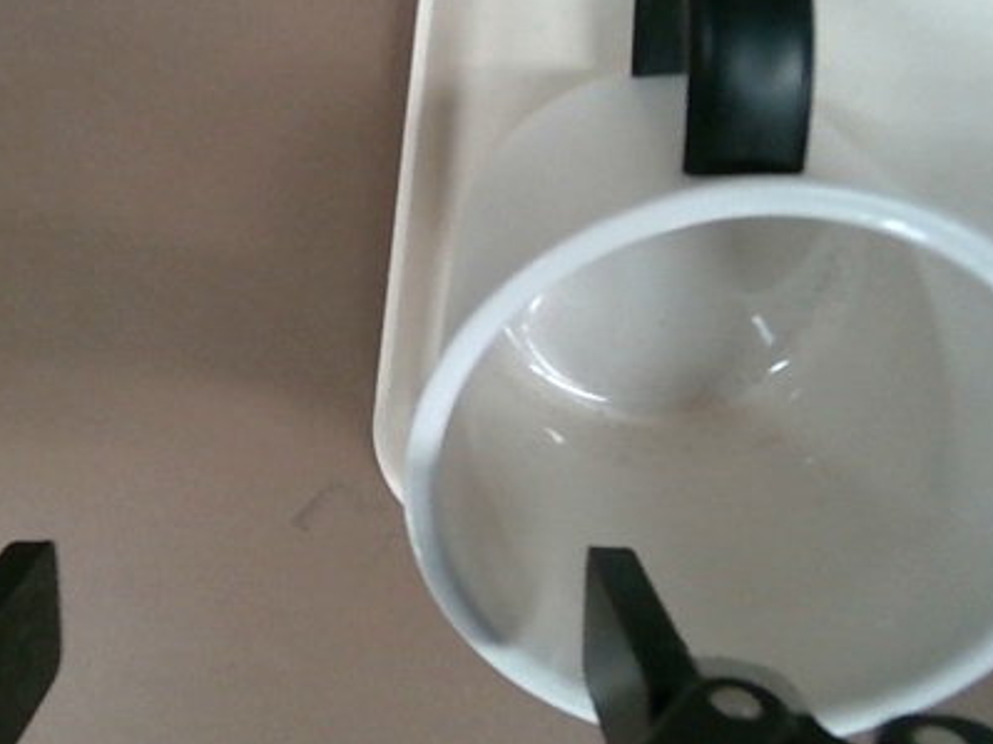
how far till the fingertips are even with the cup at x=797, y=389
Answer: 5.1 centimetres
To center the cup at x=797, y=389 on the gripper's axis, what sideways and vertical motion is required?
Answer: right by 10.2 centimetres, up by 2.5 centimetres
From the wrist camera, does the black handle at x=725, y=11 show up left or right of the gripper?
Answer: right
